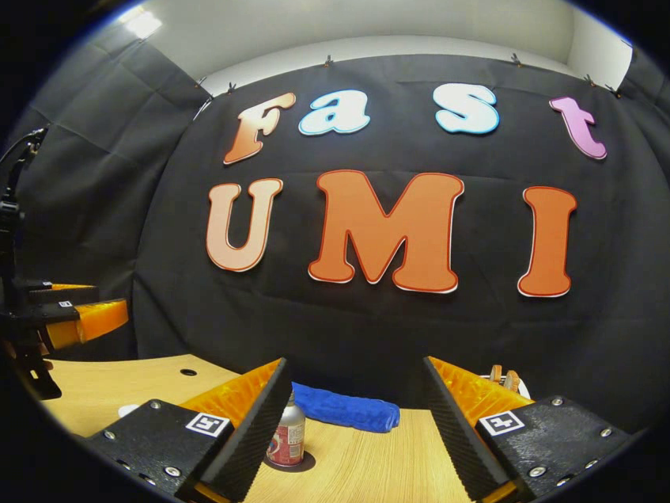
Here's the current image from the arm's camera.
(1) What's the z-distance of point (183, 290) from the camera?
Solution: Point (183, 290) sits about 687 millimeters away.
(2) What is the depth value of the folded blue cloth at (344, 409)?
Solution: I'd estimate 456 millimeters.
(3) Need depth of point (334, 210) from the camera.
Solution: I'd say 581 millimeters.
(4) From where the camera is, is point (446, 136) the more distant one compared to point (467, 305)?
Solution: yep
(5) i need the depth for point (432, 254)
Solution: Roughly 498 millimeters.
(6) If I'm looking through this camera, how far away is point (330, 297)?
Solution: I'd say 554 millimeters.
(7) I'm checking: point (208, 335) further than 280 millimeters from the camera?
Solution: yep
